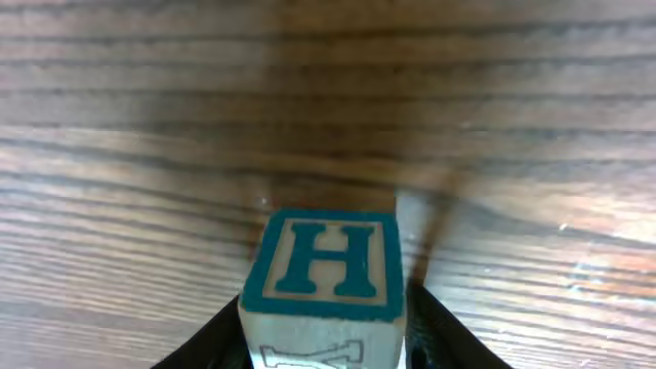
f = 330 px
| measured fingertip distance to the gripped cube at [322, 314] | 1.6 in |
